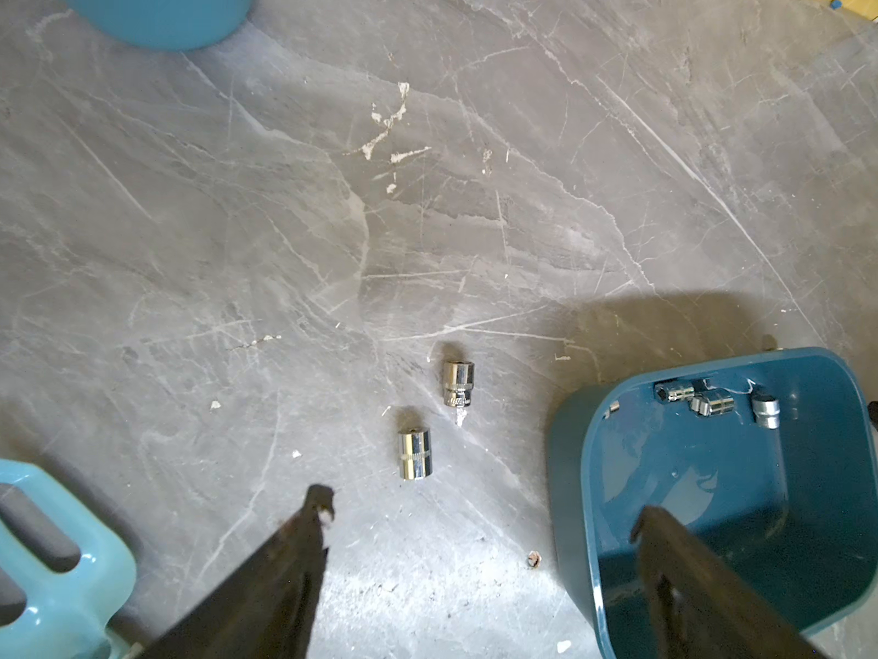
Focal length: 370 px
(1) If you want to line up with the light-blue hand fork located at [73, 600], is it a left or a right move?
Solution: Left
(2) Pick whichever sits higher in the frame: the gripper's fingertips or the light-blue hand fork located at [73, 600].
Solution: The gripper's fingertips
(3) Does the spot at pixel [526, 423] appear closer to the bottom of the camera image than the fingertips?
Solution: No
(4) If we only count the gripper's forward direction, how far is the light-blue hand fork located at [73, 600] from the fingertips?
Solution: 3.5 cm
